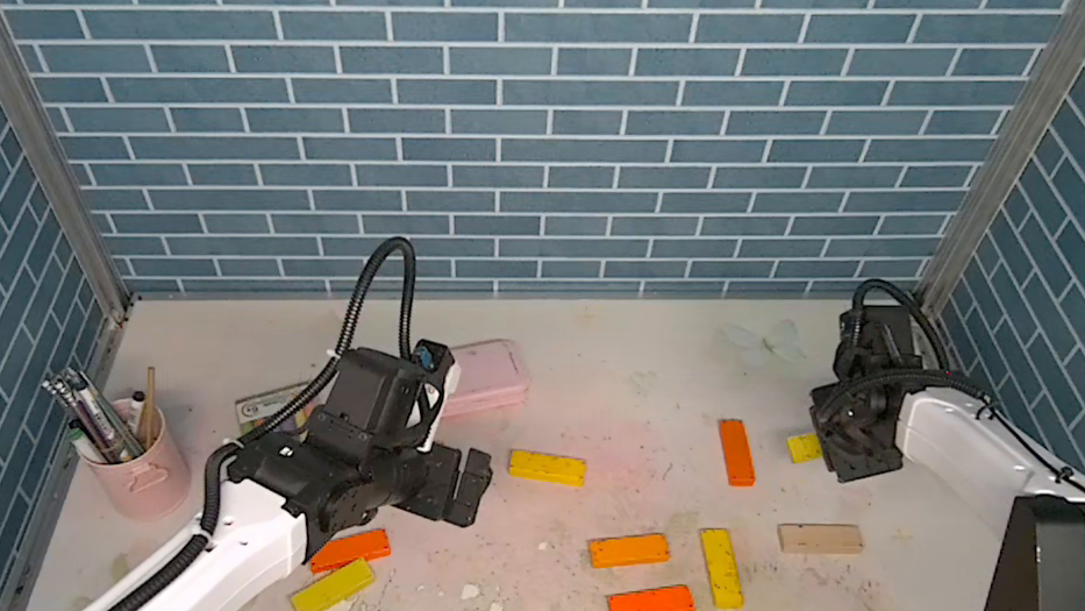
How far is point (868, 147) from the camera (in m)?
1.08
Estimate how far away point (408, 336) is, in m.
0.73
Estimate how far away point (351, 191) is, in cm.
113.4
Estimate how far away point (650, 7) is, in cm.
93.8
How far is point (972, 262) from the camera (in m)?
1.19
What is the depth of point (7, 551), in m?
1.01
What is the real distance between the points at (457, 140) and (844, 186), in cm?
51.6
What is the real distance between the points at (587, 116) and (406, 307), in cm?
44.6
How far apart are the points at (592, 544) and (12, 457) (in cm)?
68.7
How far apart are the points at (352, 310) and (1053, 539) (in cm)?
47.7
